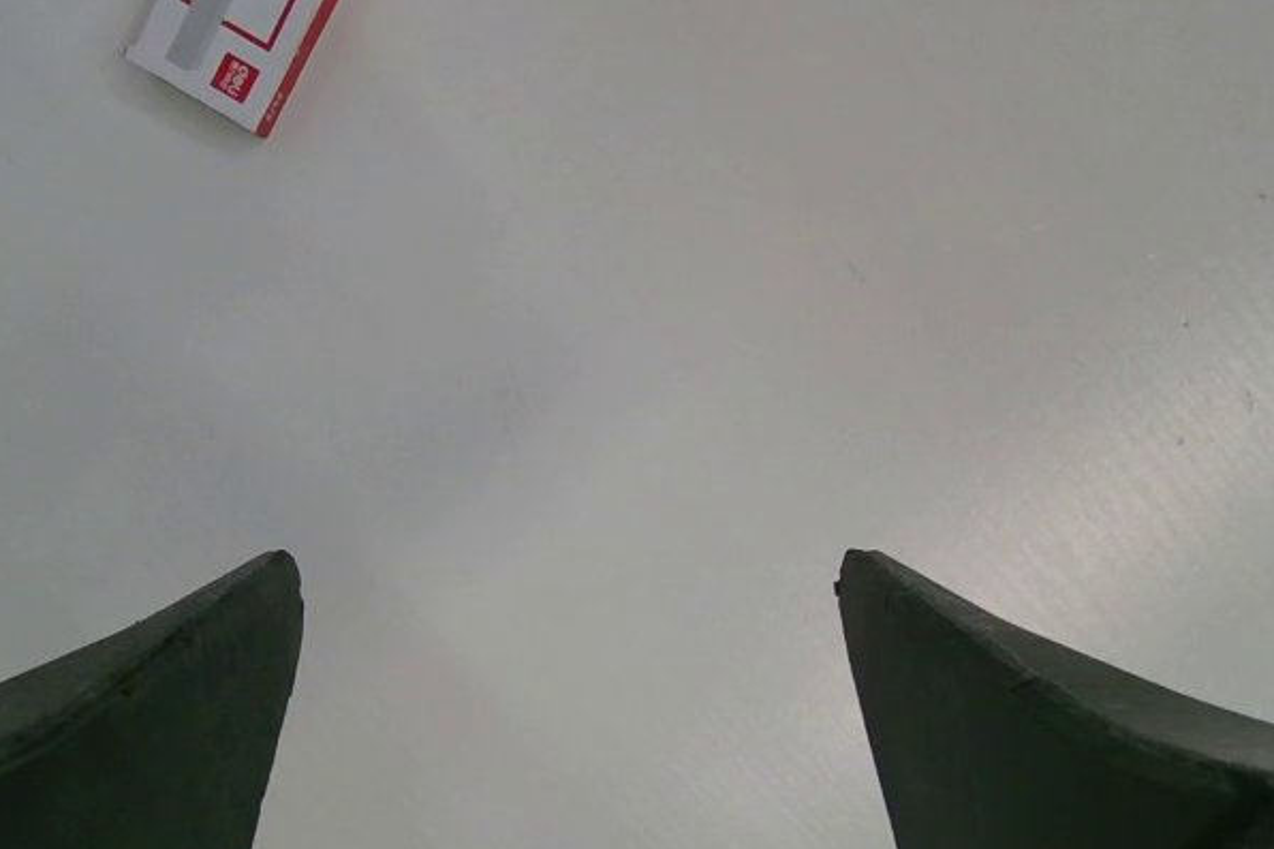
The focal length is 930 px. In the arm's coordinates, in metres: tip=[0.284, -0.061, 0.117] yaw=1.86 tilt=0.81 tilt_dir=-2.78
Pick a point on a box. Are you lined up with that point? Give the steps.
Box: pixel (244, 11)
Where the gripper would land if it went straight down: (602, 498)
Gap right in the picture ~ -0.093 m
Gap up in the picture ~ 0.130 m
Picture right, in the arm's axes = (cos(yaw), sin(yaw)) = (cos(1.86), sin(1.86)) = (-0.285, 0.958)
Picture up, in the arm's axes = (-sin(yaw), cos(yaw)) = (-0.958, -0.285)
Move = gap right * picture right + gap up * picture up = -0.093 * (-0.285, 0.958) + 0.130 * (-0.958, -0.285) = (-0.098, -0.126) m
Target = tip + move = (0.284, -0.061) + (-0.098, -0.126) = (0.186, -0.187) m
Distance to move = sqrt((-0.098)**2 + (-0.126)**2) = 0.160 m
Lined up (within 0.02 m)? 0.160 >= 0.02, so no
